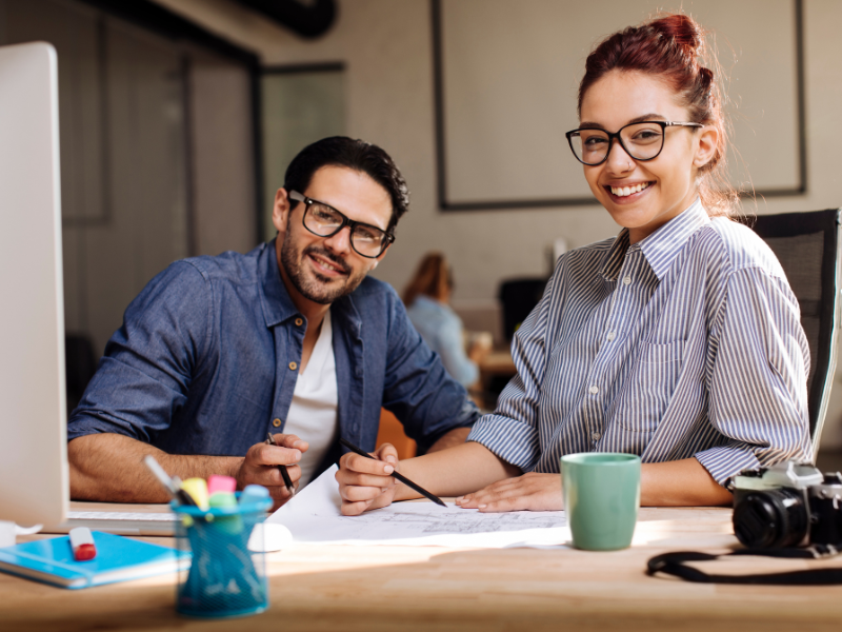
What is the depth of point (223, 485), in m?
0.663
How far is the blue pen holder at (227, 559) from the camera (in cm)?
65.8
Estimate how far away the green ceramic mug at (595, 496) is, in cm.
80.4
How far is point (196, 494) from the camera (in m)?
0.656
